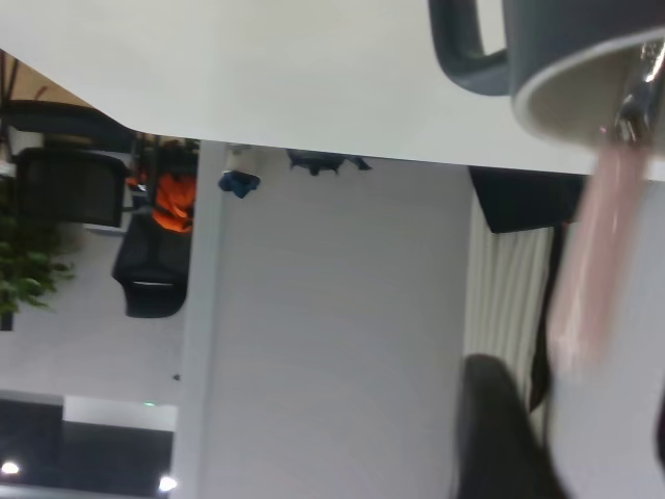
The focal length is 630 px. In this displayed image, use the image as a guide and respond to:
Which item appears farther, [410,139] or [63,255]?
[63,255]

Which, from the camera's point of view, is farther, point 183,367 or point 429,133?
point 183,367

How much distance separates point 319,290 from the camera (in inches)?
58.15

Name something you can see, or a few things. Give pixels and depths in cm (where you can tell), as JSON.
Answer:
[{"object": "cup", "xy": [582, 51], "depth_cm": 8.0}, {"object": "spoon", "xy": [603, 250]}]

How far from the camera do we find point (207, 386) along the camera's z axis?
147.1cm

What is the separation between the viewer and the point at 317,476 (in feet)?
4.730

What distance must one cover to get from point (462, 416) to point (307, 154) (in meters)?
1.320

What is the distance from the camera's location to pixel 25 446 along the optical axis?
357.5cm

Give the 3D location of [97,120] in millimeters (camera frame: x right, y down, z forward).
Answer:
(-1027, -582, 2721)

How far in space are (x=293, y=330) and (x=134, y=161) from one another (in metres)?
2.170

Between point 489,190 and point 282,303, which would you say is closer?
point 489,190

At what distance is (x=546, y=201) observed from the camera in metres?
1.024

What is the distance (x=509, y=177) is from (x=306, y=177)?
21.33 inches

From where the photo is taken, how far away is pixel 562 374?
3.598ft

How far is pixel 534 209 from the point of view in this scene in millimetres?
1070

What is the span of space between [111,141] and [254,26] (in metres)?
2.924

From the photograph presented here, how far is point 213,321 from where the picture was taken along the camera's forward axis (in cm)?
148.5

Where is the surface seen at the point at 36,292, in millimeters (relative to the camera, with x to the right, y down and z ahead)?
(-1676, 197, 3561)
